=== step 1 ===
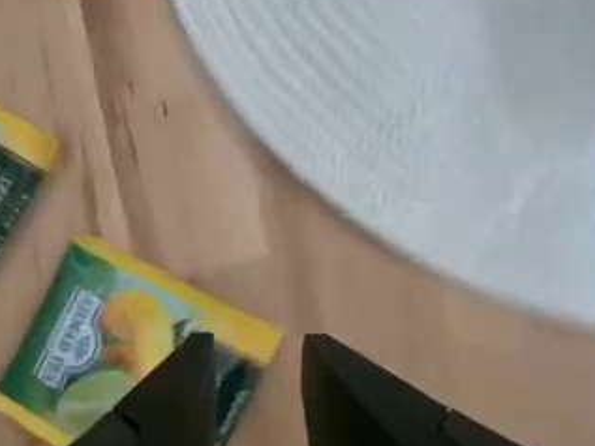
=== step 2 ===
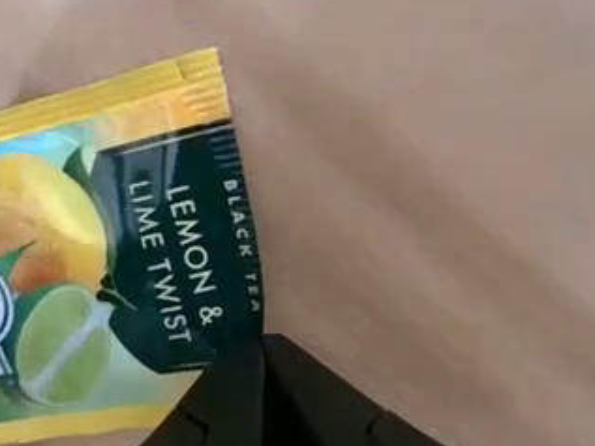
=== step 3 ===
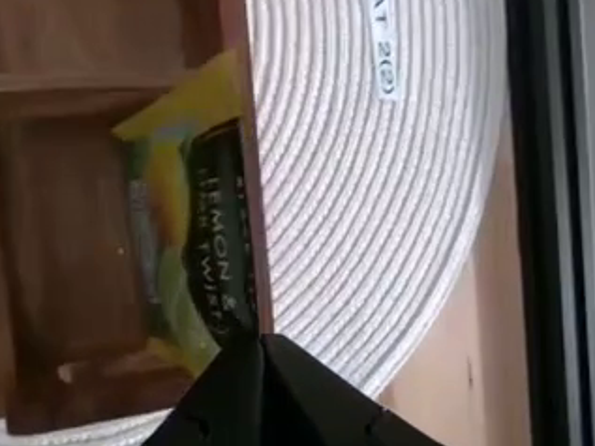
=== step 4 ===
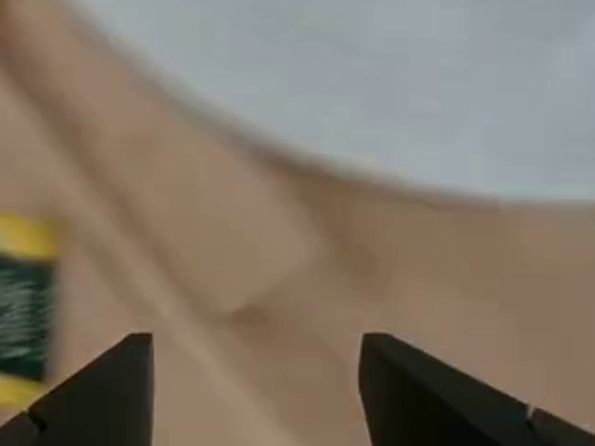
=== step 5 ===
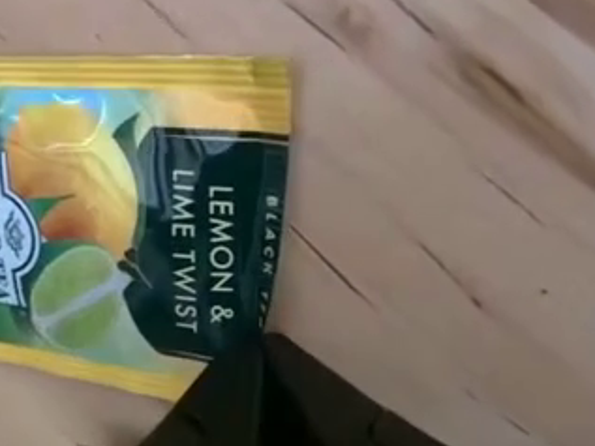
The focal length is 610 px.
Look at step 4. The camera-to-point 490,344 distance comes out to 173 mm.
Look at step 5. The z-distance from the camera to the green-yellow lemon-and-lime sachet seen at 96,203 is 107 mm.
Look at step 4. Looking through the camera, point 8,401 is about 197 mm away.
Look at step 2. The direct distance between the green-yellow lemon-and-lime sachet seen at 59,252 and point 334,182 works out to 54 mm.
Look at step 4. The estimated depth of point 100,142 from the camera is 179 mm.
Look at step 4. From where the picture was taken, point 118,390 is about 78 mm away.
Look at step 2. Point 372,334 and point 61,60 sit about 73 mm from each other.
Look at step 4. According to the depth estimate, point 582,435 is 73 mm from the camera.
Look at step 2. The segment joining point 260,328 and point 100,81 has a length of 53 mm.
